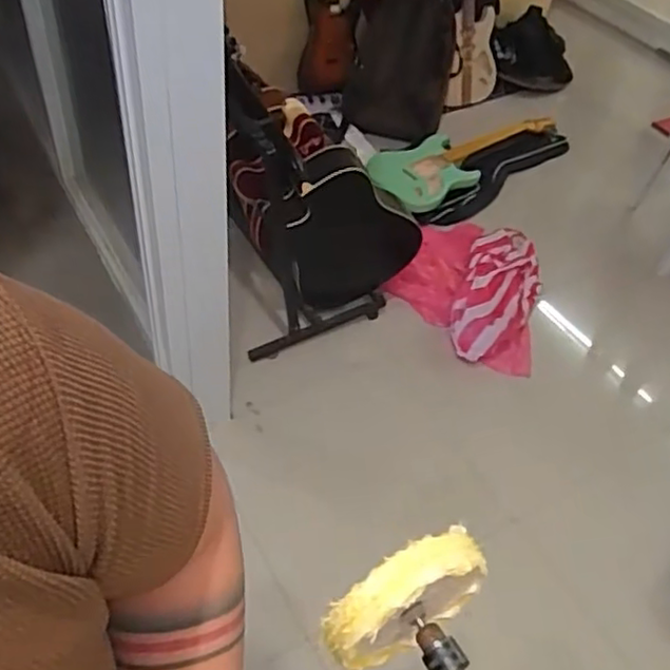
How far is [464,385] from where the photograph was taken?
2.064 meters

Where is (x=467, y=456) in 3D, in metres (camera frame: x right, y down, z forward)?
(0.361, 0.329, 1.899)

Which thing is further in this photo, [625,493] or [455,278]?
[455,278]

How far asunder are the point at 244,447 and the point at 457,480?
57.4 cm

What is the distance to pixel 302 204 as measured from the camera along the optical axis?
1795 mm

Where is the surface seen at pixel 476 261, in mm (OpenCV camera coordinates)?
(489, -256, 2409)

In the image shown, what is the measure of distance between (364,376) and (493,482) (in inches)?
19.24

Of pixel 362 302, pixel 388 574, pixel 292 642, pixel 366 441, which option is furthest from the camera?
pixel 362 302

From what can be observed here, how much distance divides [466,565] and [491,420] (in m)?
1.267

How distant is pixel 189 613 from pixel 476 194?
244.4 centimetres

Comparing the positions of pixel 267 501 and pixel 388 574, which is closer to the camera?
pixel 388 574

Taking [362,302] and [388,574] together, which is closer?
[388,574]

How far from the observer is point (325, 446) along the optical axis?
1925mm

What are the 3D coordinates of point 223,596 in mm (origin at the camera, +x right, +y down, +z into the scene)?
(-71, 167, 448)

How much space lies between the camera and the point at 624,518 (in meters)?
1.833

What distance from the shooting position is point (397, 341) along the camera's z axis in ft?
7.118

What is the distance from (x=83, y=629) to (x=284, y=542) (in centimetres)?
148.8

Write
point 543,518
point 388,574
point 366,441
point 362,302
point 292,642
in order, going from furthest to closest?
point 362,302 > point 366,441 > point 543,518 > point 292,642 > point 388,574

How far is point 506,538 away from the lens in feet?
5.685

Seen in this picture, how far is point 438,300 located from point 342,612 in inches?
65.36

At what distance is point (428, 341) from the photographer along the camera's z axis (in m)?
2.157

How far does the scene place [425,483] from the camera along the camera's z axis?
72.50 inches

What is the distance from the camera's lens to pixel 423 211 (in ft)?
8.512
